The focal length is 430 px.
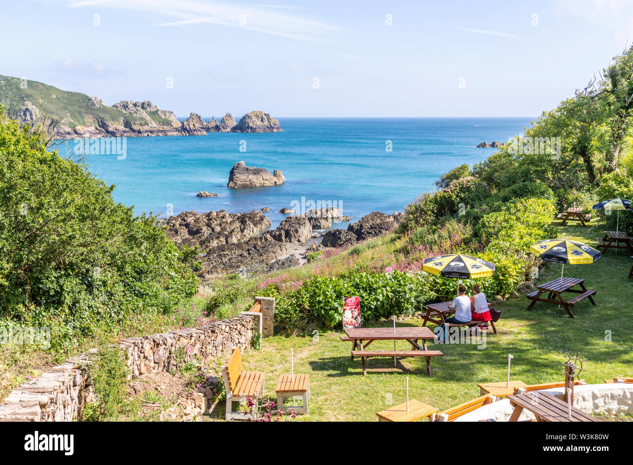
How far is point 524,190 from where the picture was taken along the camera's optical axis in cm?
2131

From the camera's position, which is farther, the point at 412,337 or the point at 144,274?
the point at 144,274

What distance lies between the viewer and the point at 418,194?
60.5 m

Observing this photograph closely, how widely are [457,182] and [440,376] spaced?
1851 cm

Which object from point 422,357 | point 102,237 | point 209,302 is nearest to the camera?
point 422,357

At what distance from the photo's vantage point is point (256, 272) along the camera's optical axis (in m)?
27.0

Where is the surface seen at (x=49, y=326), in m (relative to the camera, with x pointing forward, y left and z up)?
(8.91, 5.54, -1.96)

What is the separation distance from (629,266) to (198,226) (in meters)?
29.8

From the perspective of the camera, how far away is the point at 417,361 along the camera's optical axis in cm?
934

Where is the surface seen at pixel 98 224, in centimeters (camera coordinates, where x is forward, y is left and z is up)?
(1163, 592, 22)

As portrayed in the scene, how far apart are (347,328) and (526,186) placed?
52.3ft

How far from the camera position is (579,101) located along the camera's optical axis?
78.8ft

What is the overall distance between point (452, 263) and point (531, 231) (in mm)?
6366

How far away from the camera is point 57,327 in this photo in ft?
28.9

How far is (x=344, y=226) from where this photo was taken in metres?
41.7

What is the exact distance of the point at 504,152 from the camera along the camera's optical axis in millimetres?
26859

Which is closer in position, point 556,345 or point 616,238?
point 556,345

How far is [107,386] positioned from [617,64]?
100 ft

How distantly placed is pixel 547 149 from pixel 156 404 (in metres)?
24.3

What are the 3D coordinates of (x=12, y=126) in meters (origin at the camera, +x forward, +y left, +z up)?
(16.56, 11.74, 4.09)

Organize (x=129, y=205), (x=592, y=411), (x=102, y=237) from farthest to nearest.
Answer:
(x=129, y=205) → (x=102, y=237) → (x=592, y=411)
